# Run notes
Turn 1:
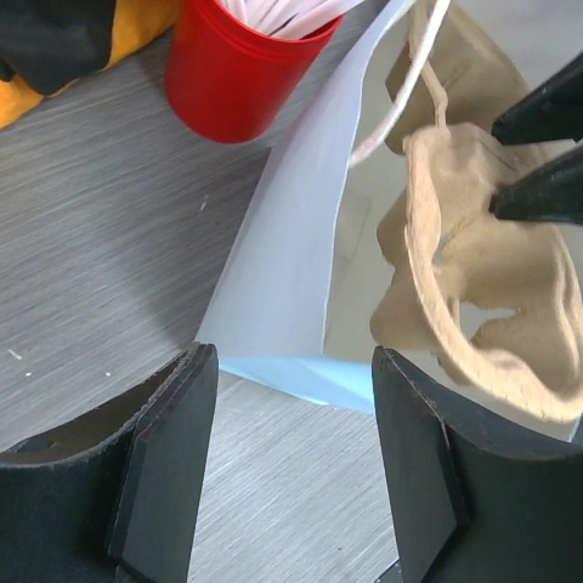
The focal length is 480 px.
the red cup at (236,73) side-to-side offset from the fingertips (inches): left by 1.6
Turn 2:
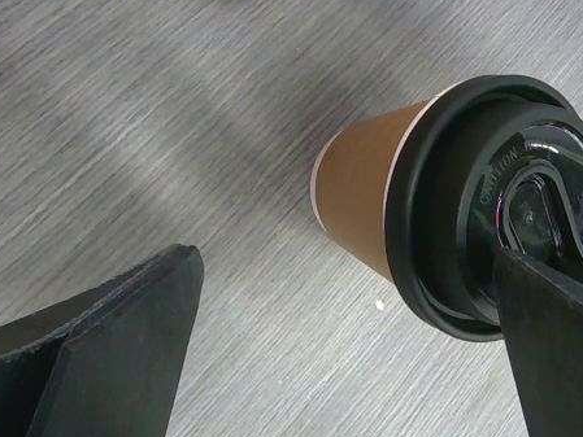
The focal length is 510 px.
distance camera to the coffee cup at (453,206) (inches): 5.5
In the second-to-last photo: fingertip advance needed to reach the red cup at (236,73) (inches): 9.8
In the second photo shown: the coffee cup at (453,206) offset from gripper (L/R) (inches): right by 1.2
